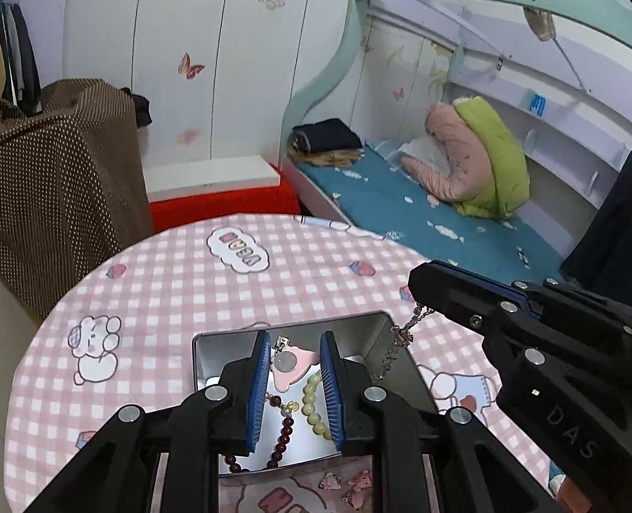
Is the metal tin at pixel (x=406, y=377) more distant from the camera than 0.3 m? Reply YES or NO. NO
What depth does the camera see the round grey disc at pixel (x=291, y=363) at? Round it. 0.13 m
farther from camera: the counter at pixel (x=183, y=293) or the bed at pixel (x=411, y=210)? the bed
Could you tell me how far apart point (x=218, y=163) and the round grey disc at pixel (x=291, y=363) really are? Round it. 1.36 m
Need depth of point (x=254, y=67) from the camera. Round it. 1.13 m
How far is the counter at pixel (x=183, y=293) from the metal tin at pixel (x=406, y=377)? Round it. 0.23 m
